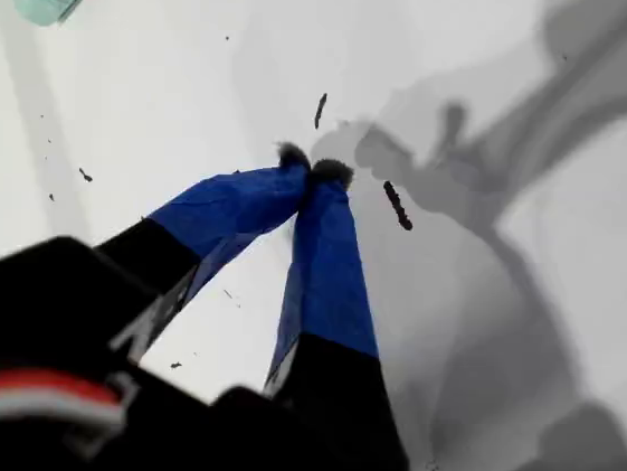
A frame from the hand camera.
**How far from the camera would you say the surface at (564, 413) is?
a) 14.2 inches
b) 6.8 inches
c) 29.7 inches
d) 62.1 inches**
b

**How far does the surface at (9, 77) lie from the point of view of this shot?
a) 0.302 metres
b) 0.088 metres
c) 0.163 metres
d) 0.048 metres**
a

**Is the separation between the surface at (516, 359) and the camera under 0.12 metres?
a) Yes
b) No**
b

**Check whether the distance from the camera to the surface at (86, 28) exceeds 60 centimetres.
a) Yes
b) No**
b

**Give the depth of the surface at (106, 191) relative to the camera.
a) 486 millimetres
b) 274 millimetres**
b

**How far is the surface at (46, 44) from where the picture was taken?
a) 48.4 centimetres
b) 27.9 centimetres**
b

